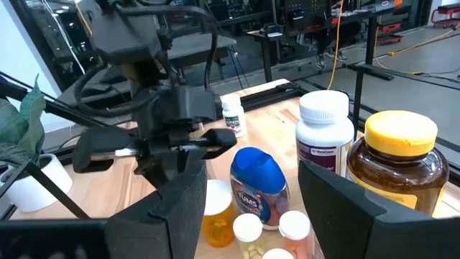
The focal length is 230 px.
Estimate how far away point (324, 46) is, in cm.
285.5
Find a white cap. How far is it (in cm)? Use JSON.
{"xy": [325, 105], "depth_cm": 23.9}
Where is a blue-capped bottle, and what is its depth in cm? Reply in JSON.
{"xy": [257, 180], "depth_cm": 23.2}
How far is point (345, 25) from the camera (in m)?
2.522
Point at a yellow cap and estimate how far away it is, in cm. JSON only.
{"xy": [399, 130], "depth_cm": 16.9}
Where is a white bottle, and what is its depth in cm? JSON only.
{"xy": [325, 129], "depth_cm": 24.2}
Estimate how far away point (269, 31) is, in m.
2.383
